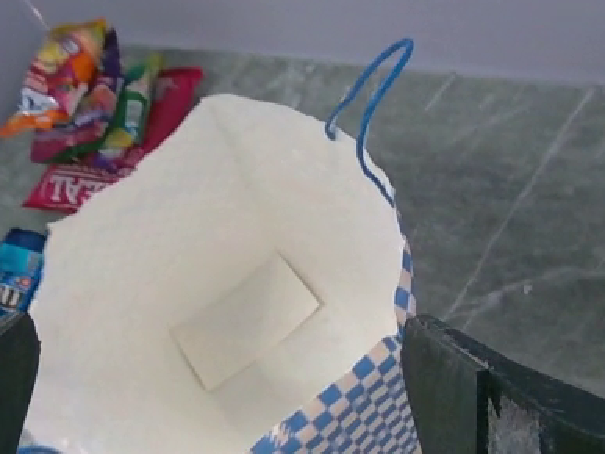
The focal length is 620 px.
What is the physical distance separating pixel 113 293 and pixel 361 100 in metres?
0.411

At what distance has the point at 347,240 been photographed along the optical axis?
0.532m

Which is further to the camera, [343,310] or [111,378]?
[343,310]

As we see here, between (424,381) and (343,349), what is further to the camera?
(343,349)

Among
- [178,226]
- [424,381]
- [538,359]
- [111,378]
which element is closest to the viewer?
[424,381]

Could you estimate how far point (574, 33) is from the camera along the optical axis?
2.205 ft

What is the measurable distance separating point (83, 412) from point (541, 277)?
44.4cm

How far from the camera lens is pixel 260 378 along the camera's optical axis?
2.067 ft

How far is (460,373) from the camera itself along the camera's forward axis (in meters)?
0.118

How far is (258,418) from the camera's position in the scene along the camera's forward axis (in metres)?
0.609

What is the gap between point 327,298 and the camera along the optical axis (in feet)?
2.137

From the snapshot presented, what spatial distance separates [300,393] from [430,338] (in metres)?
0.498

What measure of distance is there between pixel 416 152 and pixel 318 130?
0.316 m

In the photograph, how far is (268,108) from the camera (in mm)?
443

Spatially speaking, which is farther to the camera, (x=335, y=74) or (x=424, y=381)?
(x=335, y=74)

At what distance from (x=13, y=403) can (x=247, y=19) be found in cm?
75.8

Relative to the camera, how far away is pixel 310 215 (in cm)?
55.4

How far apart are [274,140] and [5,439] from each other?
1.220 feet

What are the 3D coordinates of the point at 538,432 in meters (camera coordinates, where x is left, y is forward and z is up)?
(-0.033, 0.088, -0.029)

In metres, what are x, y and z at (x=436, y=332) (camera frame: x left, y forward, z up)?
(-0.029, 0.137, -0.023)

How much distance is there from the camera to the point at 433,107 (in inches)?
29.48

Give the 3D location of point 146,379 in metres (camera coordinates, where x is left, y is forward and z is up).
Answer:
(0.146, 0.558, -0.142)

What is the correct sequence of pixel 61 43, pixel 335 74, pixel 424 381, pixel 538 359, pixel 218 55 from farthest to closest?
pixel 218 55 > pixel 335 74 > pixel 61 43 > pixel 538 359 > pixel 424 381
